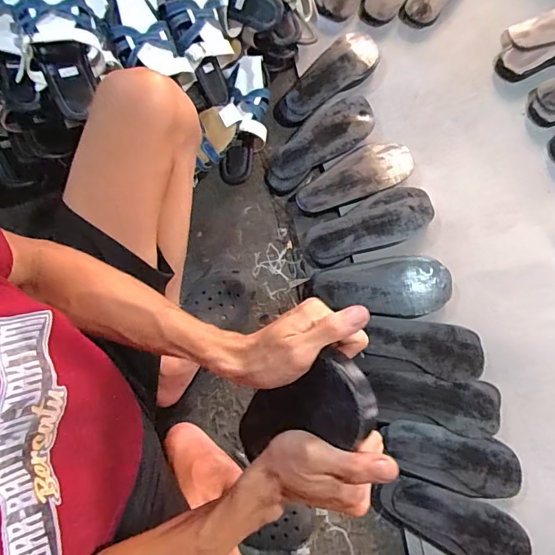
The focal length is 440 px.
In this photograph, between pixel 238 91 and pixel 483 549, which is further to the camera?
pixel 238 91

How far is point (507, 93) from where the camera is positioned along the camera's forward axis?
89.2 centimetres

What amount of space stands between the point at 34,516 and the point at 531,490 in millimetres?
756

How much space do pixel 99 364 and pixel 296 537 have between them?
452 mm

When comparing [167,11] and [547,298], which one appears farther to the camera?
[547,298]

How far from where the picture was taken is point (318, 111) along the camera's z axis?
856mm

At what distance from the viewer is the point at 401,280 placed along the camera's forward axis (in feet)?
2.462

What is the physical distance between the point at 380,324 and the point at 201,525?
444mm

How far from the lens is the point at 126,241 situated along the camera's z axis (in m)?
0.535

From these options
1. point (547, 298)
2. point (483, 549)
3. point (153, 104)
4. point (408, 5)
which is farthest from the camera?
point (408, 5)

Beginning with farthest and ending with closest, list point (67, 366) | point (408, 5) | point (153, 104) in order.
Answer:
point (408, 5) > point (153, 104) > point (67, 366)

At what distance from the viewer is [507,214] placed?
2.727 feet

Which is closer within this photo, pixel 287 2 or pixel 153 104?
pixel 153 104

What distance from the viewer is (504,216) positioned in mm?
830

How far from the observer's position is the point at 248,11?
78.7 cm

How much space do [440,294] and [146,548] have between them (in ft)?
1.897

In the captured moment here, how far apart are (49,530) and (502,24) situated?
1.128 m

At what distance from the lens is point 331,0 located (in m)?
0.915

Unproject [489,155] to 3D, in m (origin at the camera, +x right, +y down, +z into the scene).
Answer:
(0.422, -0.243, 0.867)

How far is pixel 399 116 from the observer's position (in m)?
0.865

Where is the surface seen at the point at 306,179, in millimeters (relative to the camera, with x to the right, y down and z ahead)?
(55, -188, 833)

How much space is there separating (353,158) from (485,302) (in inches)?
14.08

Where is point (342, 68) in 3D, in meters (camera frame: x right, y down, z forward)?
(0.131, -0.418, 0.871)
